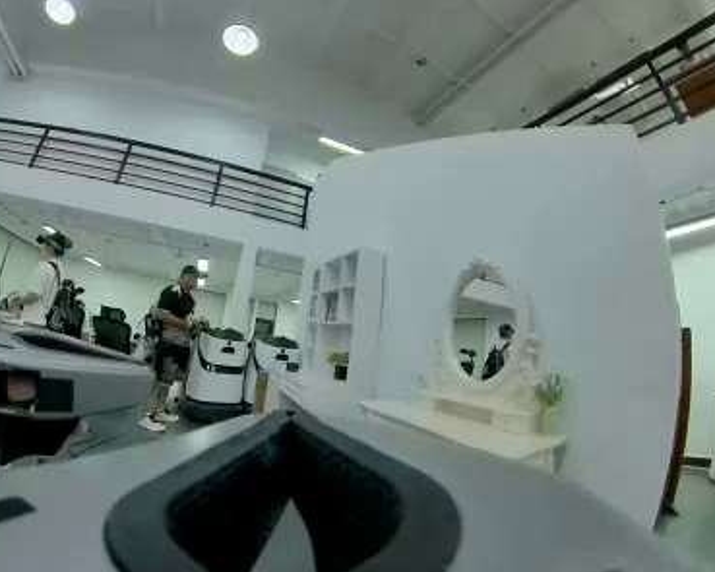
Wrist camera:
Guess how far the spot at pixel (349, 272) is from the lens. In centimeters, please.
Answer:
263 cm
how far away is the spot at pixel (123, 206) from the camera in this shot
In centimeters, please.
Answer:
316 cm
How far would I have to move to get from the spot at pixel (144, 92) to the spot at pixel (123, 206) in a straight line, in centimeters?
Answer:
230 cm
